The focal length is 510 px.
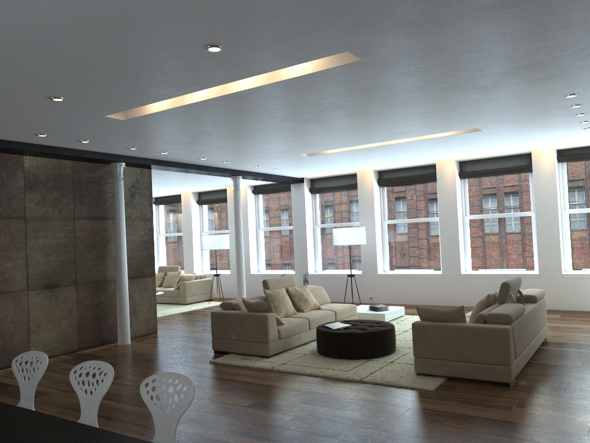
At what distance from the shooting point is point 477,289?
10293 mm

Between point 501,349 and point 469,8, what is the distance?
130 inches

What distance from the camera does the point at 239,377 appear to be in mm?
5918

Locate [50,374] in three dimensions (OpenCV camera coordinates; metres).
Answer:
(-3.07, 1.92, 6.47)

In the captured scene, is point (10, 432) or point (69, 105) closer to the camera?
point (10, 432)

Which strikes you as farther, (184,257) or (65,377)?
(184,257)

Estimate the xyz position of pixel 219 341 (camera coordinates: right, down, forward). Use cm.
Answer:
(-105, 166, 714)

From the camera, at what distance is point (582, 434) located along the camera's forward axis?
3861mm

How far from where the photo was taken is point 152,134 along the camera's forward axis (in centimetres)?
673

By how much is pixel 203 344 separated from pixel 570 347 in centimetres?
511

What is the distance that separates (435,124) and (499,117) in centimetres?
80

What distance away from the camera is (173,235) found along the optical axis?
51.0 ft

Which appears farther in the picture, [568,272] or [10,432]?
[568,272]

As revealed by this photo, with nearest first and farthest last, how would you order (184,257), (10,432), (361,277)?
1. (10,432)
2. (361,277)
3. (184,257)

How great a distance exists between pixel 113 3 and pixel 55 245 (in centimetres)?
542

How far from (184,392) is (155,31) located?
2316mm

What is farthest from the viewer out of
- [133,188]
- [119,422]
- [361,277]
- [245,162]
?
[361,277]

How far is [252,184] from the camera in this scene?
13514 millimetres

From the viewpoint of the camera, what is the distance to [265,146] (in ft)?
26.0

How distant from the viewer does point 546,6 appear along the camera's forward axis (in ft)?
10.9

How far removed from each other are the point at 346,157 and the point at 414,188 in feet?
8.53

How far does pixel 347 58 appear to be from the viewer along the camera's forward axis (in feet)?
14.1

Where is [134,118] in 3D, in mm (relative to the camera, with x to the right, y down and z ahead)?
(-1807, -1161, 5786)
